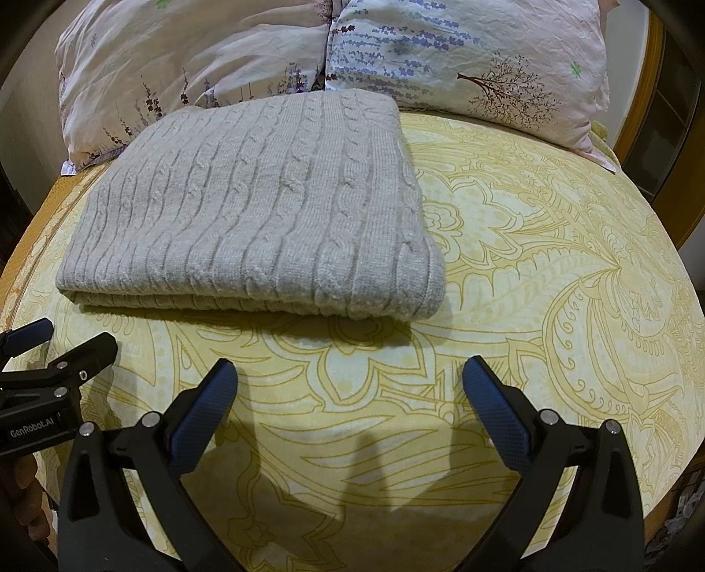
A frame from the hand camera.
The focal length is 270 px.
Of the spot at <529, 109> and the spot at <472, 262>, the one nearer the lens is the spot at <472, 262>.
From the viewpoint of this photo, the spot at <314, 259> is 9cm away.
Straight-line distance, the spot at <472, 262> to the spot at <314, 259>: 10cm.
